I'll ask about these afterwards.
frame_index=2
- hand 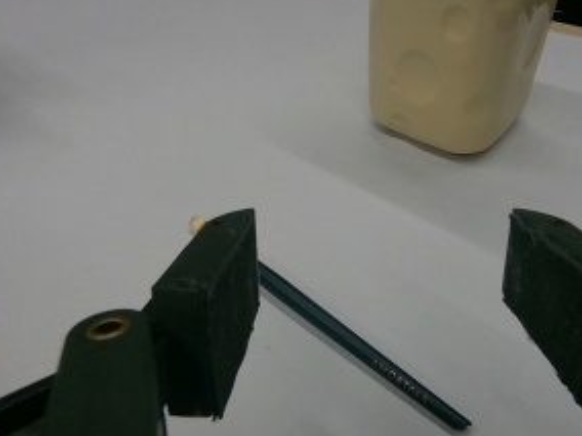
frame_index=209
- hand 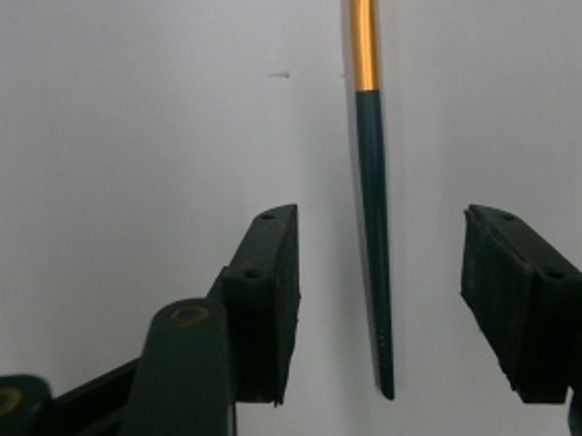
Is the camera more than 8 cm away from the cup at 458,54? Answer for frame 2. Yes
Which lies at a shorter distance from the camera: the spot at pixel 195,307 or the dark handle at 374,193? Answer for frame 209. The spot at pixel 195,307, by the look of it.
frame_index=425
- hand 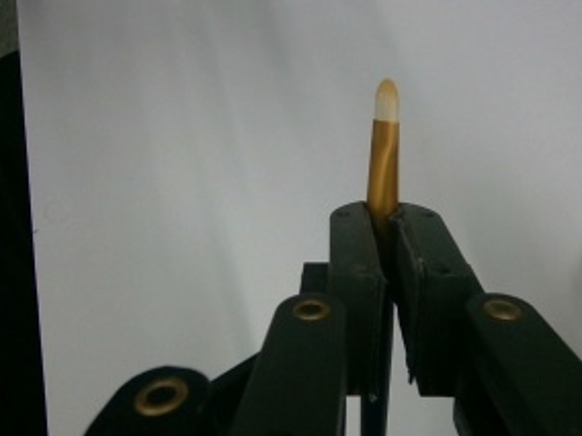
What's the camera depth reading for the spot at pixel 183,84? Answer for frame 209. The camera is 13.9 cm from the spot at pixel 183,84.
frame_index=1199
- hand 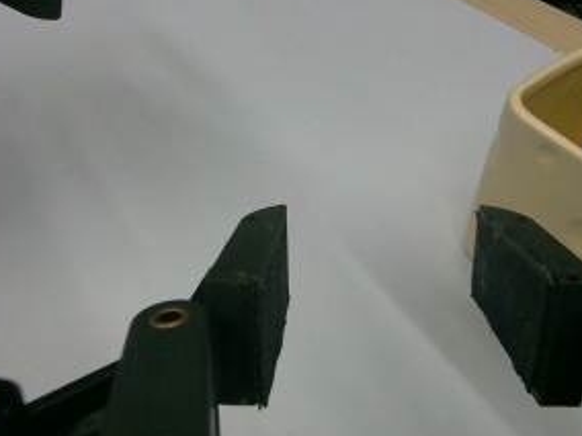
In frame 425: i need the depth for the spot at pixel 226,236 The spot at pixel 226,236 sits about 24.4 cm away.
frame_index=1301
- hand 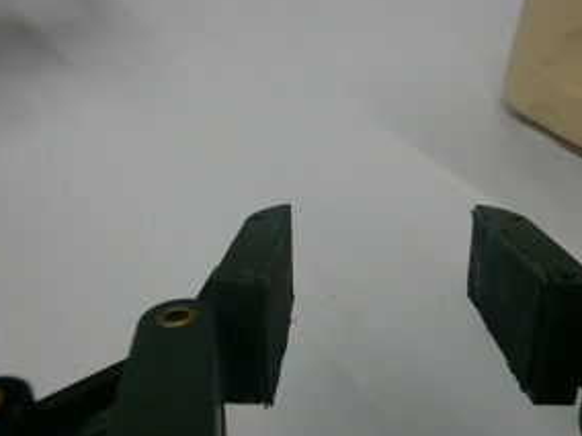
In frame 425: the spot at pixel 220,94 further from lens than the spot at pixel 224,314 Yes
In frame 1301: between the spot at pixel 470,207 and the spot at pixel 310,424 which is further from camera I think the spot at pixel 470,207.
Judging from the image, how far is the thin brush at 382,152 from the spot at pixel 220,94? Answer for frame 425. About 20.3 cm apart.
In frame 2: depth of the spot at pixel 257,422 Around 15.4 cm.
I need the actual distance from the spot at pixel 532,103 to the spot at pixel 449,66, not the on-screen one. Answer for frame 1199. Best guess: 20.3 cm.
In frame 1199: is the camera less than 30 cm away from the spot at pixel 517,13 No
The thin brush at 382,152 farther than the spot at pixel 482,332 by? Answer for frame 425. Close to 3.0 cm.
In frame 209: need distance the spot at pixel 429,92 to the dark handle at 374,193 About 3.6 cm apart.
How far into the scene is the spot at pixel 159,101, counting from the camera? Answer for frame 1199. 37.3 cm or so.
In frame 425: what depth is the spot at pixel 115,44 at Its depth is about 29.1 cm.
